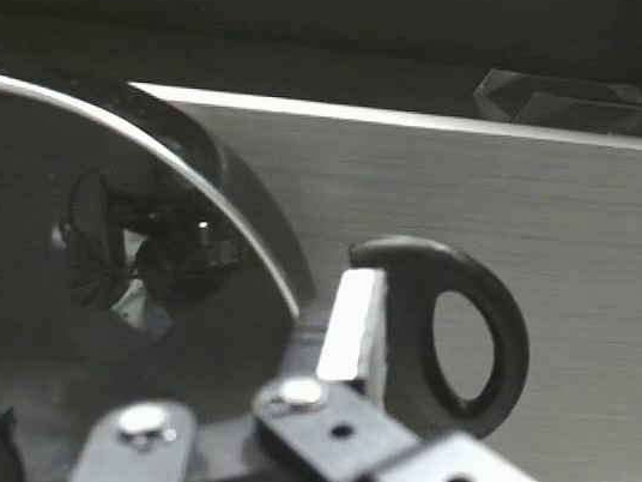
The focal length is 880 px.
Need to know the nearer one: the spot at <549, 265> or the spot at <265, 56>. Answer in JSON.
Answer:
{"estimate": "spot at <549, 265>"}
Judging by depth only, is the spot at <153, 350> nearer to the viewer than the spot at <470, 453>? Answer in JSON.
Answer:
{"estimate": false}
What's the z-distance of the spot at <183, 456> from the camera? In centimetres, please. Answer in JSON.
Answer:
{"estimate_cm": 10.9}
